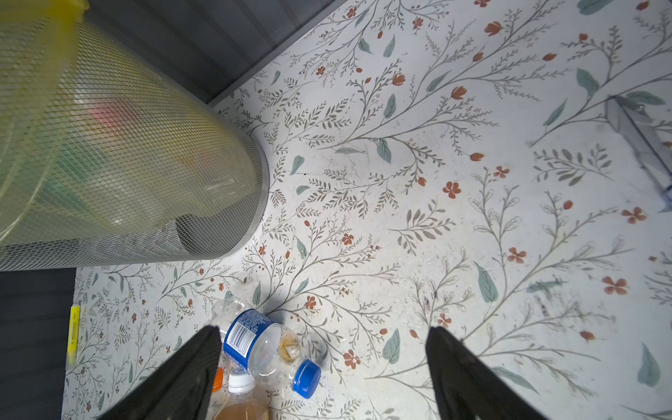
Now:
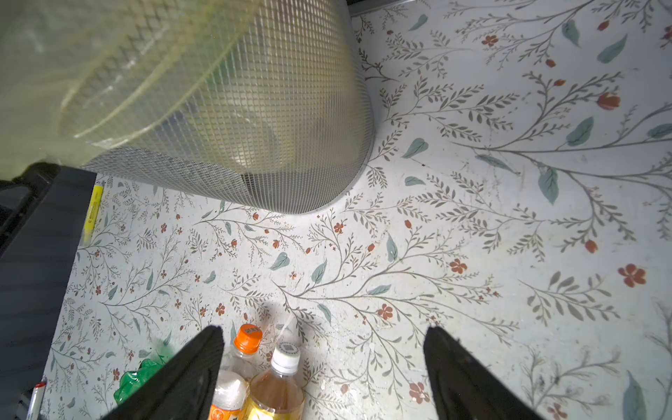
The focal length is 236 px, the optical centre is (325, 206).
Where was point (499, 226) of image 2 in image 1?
[364, 195]
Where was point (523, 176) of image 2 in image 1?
[367, 152]
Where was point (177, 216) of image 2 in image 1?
[143, 302]
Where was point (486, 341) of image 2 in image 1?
[382, 288]
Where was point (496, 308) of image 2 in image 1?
[381, 259]
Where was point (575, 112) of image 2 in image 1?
[383, 95]
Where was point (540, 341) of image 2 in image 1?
[415, 269]
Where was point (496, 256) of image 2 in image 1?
[369, 218]
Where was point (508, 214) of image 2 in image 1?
[366, 183]
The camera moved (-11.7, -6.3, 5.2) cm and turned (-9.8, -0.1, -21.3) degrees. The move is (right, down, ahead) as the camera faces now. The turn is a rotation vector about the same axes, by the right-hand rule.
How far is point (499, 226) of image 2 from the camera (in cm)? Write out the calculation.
In image 1: (364, 195)
Lens distortion: small
With the camera's turn undone = (364, 195) rotated by (9.8, 0.1, 21.3) degrees = (374, 170)
Disparity in x = 374 - 499 = -125 px
Pixels from centre = 374 - 325 = 49 px
Depth = (focal length * move right - pixels from centre * move ahead) / disparity = (236 * (-11.7) - 49 * 5.2) / (-125) = (-2761.2 - 254.8) / (-125) = -3016 / (-125) = 24.1 cm
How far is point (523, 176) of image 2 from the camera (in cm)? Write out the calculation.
In image 1: (367, 152)
Lens distortion: small
With the camera's turn undone = (367, 152) rotated by (9.8, 0.1, 21.3) degrees = (395, 129)
Disparity in x = 395 - 523 = -128 px
Pixels from centre = 395 - 325 = 70 px
Depth = (focal length * move right - pixels from centre * move ahead) / disparity = (236 * (-11.7) - 70 * 5.2) / (-128) = (-2761.2 - 364) / (-128) = -3125.2 / (-128) = 24.4 cm
